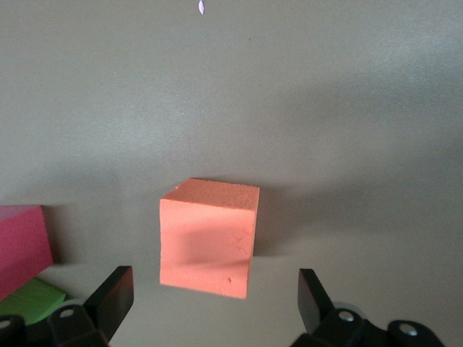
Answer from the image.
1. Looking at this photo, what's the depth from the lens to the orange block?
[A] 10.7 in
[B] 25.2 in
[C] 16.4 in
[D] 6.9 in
D
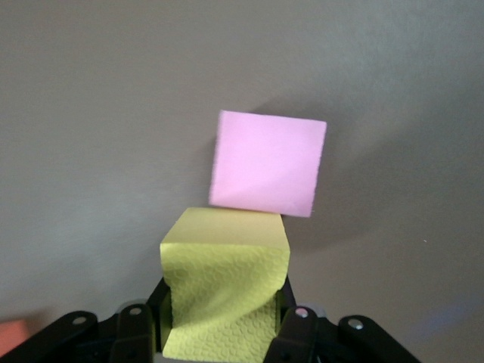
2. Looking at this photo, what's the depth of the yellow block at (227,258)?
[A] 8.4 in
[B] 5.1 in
B
